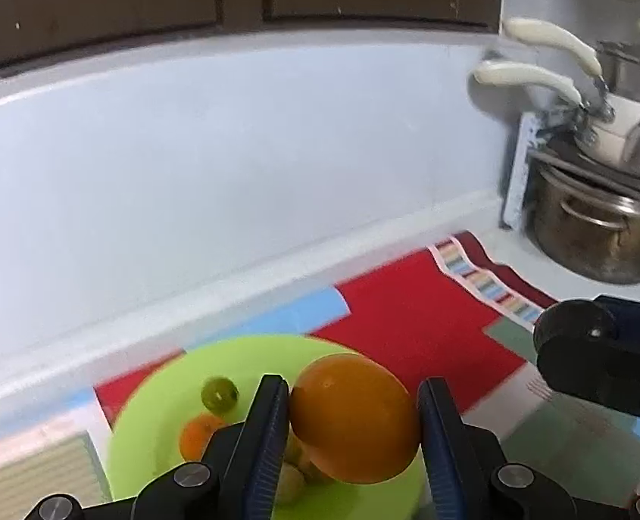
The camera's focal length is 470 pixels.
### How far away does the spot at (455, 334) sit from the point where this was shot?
About 410 mm

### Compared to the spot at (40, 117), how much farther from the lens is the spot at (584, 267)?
About 239 mm

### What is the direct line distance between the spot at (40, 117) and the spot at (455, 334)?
About 378 mm

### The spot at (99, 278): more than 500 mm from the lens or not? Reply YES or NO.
NO

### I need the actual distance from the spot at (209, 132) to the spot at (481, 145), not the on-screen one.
About 339 mm

